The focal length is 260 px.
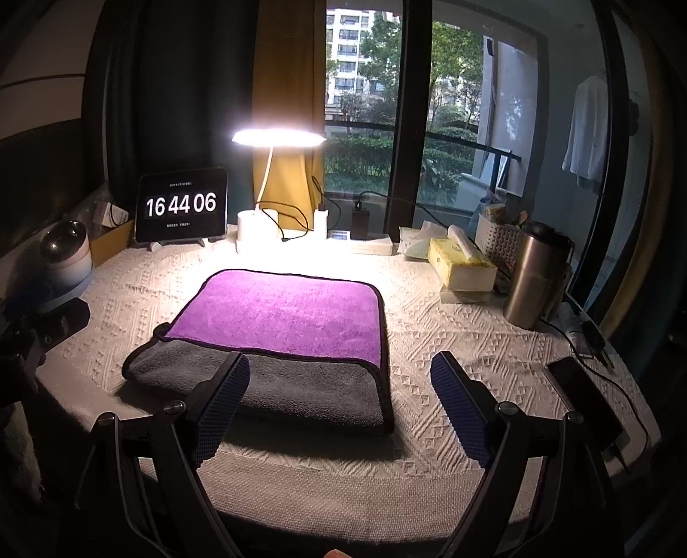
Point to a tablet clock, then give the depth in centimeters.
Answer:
(183, 206), 54.3 centimeters

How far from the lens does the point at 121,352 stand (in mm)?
258

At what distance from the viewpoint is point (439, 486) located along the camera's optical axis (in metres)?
0.167

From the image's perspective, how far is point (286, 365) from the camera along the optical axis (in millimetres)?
281

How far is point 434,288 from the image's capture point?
0.467 m

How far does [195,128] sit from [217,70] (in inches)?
6.30

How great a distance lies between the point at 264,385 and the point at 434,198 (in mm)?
2774

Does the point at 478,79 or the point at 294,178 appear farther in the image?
the point at 478,79

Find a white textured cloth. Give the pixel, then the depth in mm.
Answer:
(430, 335), 353 mm

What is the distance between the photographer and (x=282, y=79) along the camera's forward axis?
42.4cm

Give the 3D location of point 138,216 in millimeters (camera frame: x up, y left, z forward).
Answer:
(157, 500, 504)

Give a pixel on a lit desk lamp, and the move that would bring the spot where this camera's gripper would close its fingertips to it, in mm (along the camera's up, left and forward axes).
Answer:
(275,137), offset (268, 106, 248)

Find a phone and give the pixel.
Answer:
(588, 399)

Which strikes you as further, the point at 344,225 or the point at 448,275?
the point at 344,225

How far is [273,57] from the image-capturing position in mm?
393

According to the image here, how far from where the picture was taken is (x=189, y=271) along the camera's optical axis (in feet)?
1.499

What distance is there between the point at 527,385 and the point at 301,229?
1.846ft

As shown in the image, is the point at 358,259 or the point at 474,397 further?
the point at 358,259

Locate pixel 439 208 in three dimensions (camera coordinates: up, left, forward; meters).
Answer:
(0.708, -0.985, 2.430)

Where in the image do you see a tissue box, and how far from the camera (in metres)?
[460,262], 0.398 metres

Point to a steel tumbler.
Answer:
[533,275]

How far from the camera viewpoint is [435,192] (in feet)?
8.630

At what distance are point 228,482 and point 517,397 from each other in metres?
0.321
